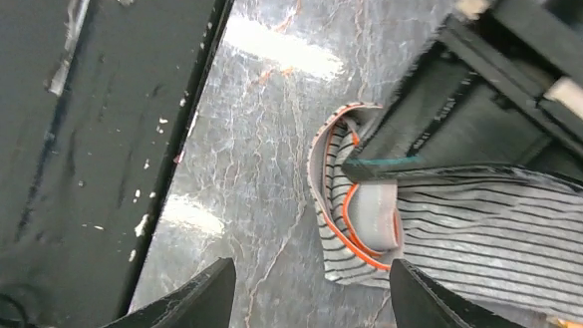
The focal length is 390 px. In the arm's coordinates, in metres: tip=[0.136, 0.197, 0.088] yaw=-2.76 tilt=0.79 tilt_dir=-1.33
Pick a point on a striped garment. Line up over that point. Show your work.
Striped garment: pixel (519, 241)
Where the gripper would land: (294, 241)
Gap right in the picture ≈ 0.133 m
Gap up in the picture ≈ -0.002 m
Picture right, in the arm's axes = (cos(yaw), sin(yaw)) = (cos(-2.76), sin(-2.76)) = (-0.928, -0.372)
Picture up, in the arm's axes = (-sin(yaw), cos(yaw)) = (0.372, -0.928)
Move = gap right × picture right + gap up × picture up = 0.133 × (-0.928, -0.372) + (-0.002) × (0.372, -0.928) = (-0.124, -0.048) m
New position = tip + move = (0.136, 0.197) + (-0.124, -0.048) = (0.012, 0.149) m
Distance to move = √((-0.124)² + (-0.048)²) = 0.133 m
Lined up before moving (within 0.02 m)? 0.133 ≥ 0.02, so no
